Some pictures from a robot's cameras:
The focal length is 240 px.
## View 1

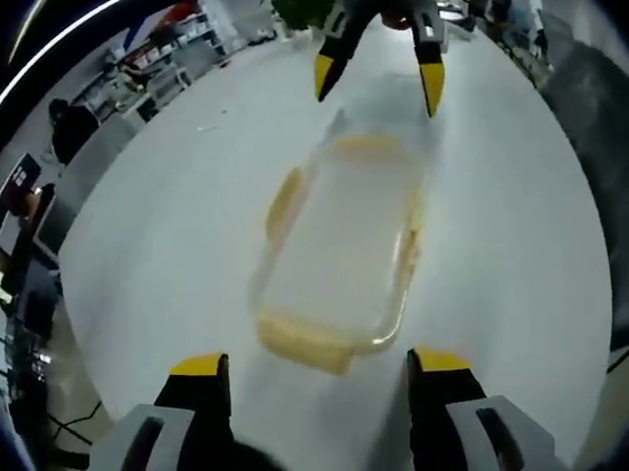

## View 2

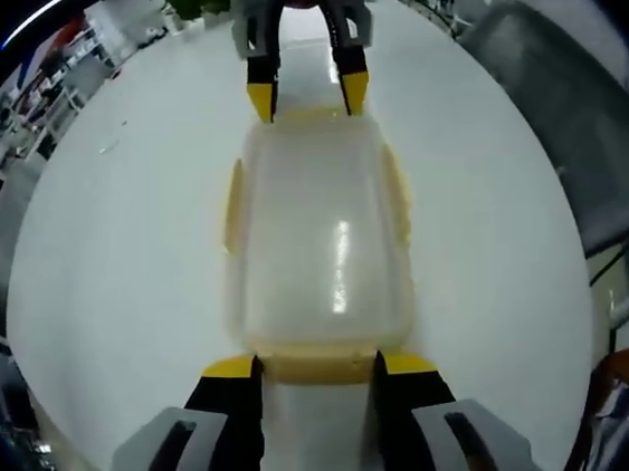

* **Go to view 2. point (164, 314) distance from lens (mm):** 137
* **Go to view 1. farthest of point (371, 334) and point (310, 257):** point (310, 257)
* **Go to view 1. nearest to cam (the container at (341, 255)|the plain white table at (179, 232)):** container
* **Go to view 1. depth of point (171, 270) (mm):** 211
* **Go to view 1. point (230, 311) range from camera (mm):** 169
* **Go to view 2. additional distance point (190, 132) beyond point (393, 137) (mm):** 33
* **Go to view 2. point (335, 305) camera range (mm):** 130
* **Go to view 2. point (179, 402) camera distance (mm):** 111
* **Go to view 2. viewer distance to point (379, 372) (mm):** 86
